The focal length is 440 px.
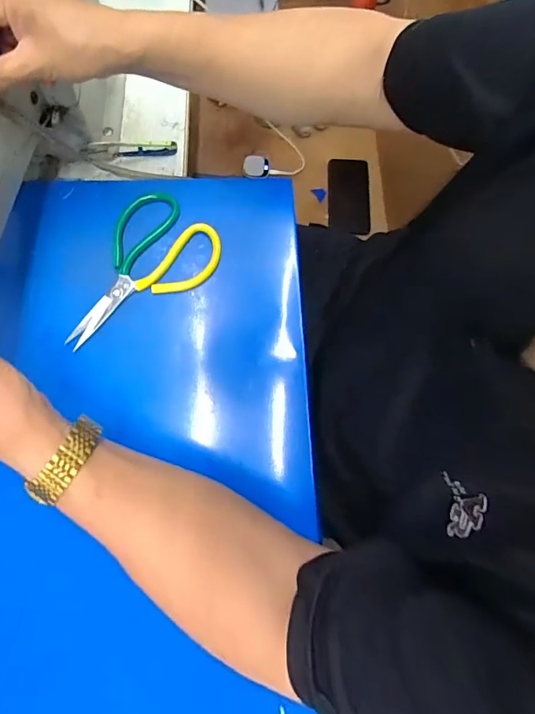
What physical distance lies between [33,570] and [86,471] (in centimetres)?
36.2

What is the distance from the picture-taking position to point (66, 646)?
0.551 metres

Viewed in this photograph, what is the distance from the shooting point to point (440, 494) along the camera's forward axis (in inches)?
11.77

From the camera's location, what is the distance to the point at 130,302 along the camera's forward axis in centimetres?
45.5

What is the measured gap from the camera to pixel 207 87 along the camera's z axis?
1.070 ft

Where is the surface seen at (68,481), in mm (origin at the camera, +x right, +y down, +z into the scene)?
(-136, 76, 295)

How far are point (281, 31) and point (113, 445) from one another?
34.5cm

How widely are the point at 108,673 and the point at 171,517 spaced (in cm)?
35.4

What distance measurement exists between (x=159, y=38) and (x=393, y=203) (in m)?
0.705

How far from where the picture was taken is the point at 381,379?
1.286 ft

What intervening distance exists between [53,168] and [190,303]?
245mm

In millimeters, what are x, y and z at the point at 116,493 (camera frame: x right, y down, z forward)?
(-106, 84, 305)

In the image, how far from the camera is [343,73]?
33.5cm

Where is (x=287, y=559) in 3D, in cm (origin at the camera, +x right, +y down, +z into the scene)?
(0.5, 12.8, 34.8)

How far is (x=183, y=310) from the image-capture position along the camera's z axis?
18.60 inches

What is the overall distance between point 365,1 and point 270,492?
116.2cm

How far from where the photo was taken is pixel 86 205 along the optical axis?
451 millimetres

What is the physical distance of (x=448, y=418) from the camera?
0.984ft
